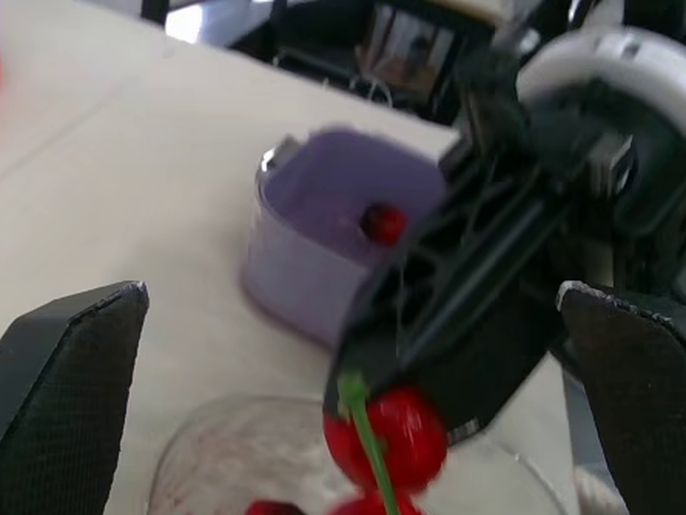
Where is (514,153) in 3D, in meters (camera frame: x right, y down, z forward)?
(0.036, -0.022, 0.132)

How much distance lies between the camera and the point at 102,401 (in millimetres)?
77

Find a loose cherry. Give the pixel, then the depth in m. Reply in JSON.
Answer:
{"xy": [383, 222], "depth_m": 0.422}

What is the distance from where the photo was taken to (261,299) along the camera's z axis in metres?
0.350

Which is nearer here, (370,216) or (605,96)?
(605,96)

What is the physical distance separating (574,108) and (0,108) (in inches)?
17.50

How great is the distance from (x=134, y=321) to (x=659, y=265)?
0.111 meters

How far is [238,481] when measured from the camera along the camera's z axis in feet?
0.871

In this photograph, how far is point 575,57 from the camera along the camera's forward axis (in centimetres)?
14.5

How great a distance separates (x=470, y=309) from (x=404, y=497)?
0.038 m

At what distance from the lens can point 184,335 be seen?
0.328 m

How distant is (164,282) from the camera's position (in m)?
0.354

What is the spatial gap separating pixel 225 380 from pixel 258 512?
0.089 meters

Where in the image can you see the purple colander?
(307,232)

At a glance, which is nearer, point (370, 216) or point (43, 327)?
point (43, 327)

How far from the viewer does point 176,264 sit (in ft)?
1.211

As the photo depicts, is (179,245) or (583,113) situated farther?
(179,245)

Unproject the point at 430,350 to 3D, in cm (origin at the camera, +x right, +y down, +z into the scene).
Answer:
(1.6, 1.7, 11.4)

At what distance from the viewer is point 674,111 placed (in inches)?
5.28
